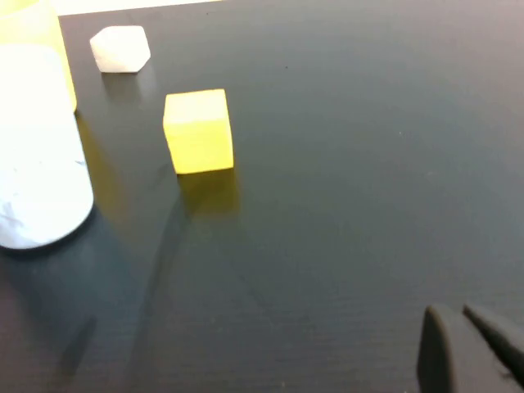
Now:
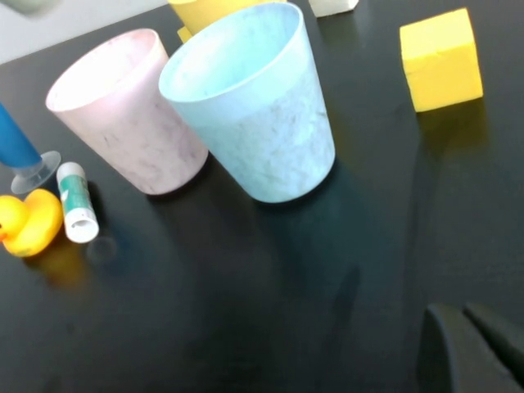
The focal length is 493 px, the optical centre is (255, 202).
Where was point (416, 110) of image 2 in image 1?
[176, 171]
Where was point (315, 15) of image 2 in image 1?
[100, 70]
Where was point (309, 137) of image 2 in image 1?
[62, 182]
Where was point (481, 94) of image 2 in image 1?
[231, 165]
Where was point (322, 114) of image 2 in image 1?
[80, 162]
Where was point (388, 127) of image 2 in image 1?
[150, 184]
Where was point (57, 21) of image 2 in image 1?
out of view
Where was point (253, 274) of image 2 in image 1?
out of view
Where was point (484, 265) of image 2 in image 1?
[209, 317]
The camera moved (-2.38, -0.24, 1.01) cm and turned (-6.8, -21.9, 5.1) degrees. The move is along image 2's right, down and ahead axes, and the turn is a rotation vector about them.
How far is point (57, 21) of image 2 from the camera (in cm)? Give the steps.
Match in image 1: out of view, so can't triangulate
Depth ≈ 62.4 cm
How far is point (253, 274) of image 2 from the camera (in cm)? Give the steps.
Match in image 1: out of view, so can't triangulate
Depth ≈ 23.2 cm
